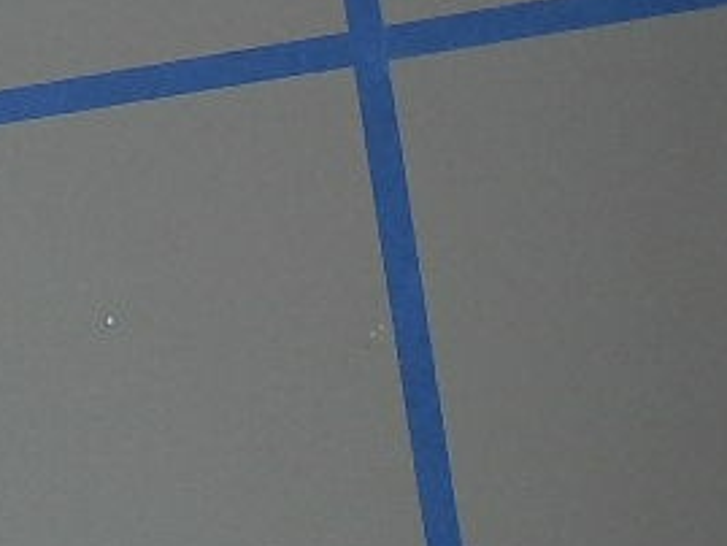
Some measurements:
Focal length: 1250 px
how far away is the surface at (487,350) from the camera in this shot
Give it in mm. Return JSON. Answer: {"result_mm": 358}
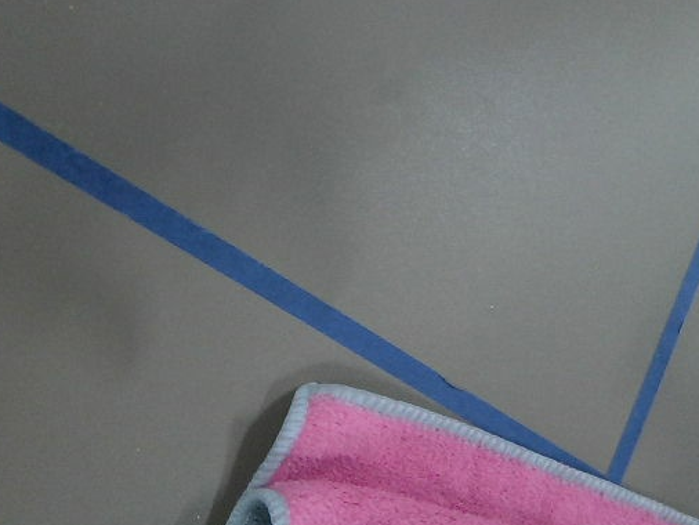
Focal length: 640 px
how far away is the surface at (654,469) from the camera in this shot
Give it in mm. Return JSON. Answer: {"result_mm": 297}
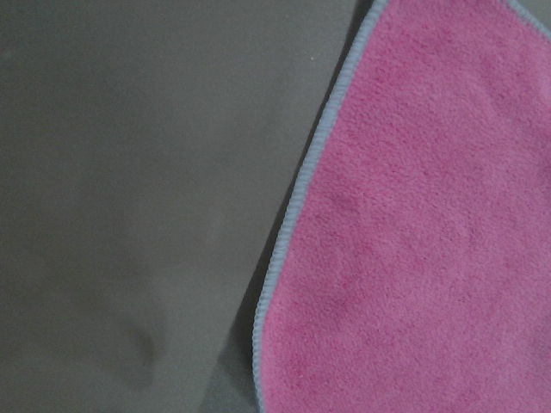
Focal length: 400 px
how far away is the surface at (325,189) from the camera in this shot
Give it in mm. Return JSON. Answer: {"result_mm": 176}
